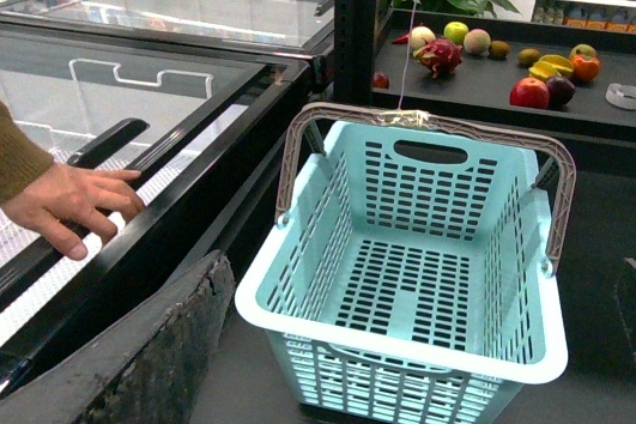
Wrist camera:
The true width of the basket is 29 cm.
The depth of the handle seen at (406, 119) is 46 cm.
